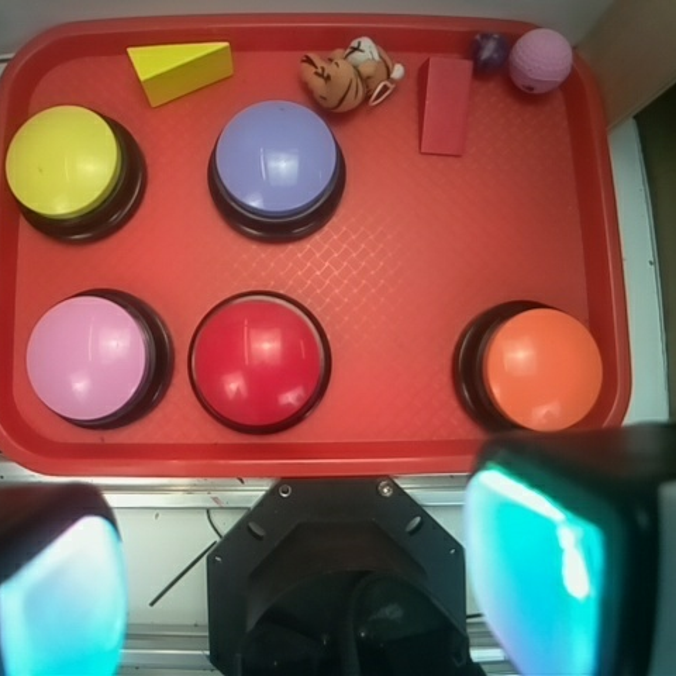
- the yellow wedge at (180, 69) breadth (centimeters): 3.0
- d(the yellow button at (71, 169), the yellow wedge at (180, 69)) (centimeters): 9.3
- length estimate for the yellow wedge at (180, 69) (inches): 2.3
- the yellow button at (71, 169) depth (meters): 0.271
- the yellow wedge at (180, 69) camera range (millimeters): 284
